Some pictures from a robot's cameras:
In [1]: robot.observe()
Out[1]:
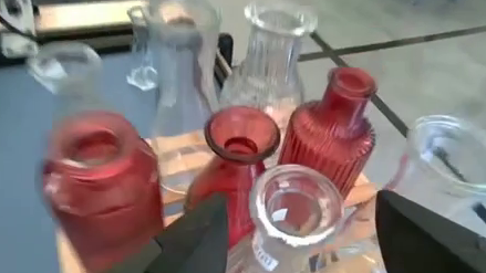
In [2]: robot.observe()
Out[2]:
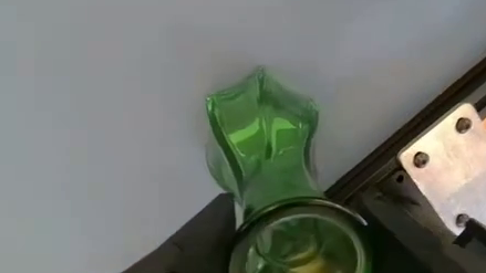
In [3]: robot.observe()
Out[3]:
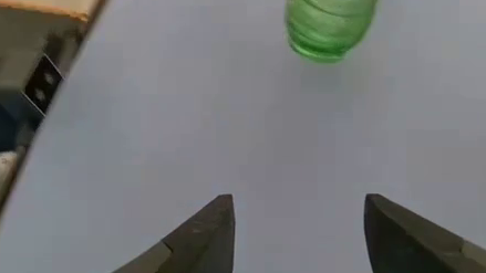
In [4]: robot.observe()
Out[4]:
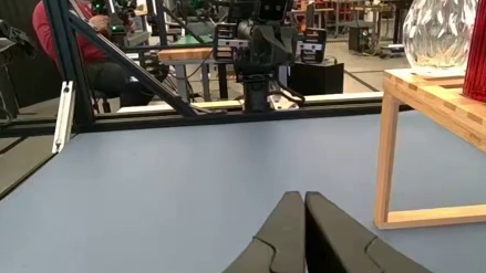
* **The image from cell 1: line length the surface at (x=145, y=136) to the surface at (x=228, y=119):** 37.5 centimeters.
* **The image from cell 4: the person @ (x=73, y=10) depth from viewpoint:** 71.6 centimeters.
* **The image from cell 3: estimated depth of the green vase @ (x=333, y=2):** 27.6 centimeters.
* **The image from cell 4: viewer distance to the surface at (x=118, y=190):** 50.5 centimeters.
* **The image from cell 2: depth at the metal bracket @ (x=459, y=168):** 20.3 centimeters.
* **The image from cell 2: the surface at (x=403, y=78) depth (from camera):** 20.7 centimeters.
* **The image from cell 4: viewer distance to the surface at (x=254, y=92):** 75.1 centimeters.
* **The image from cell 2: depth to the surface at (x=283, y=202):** 8.5 centimeters.
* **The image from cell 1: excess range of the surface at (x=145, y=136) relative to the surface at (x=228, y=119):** 34.8 centimeters.
